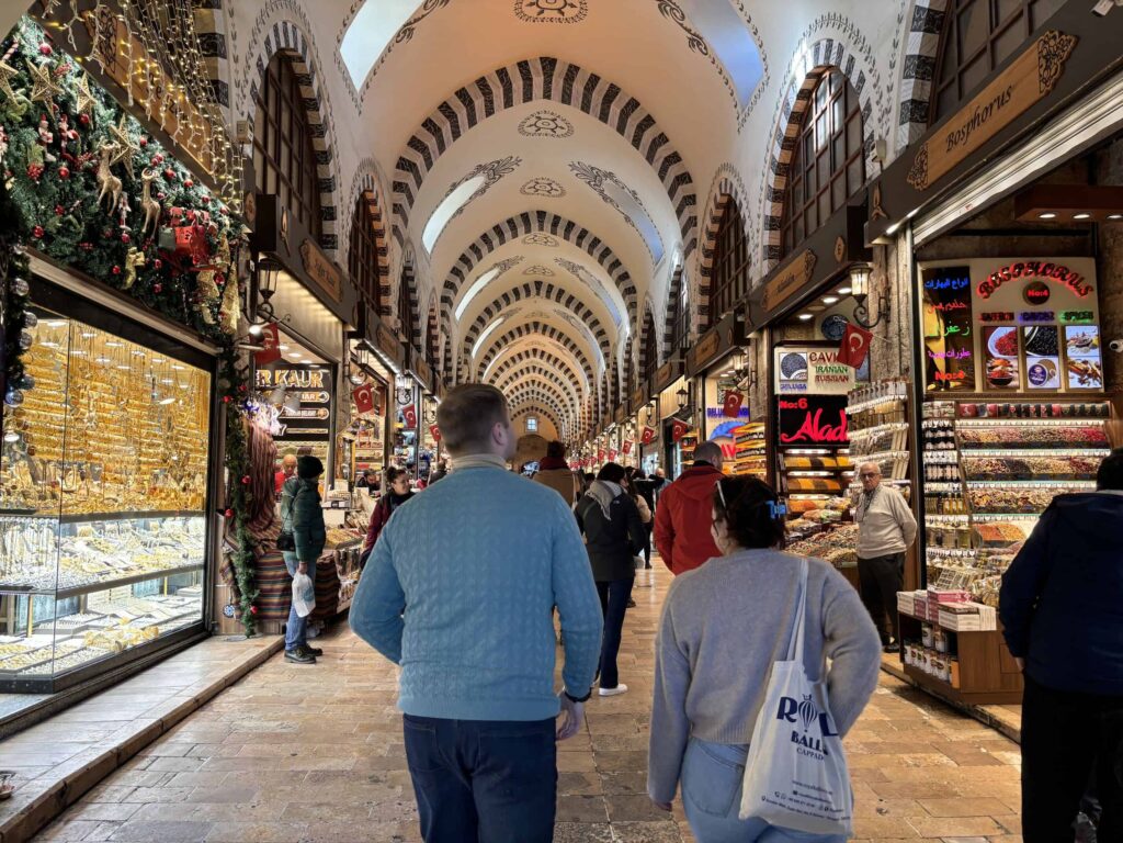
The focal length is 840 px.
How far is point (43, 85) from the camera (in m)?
3.510
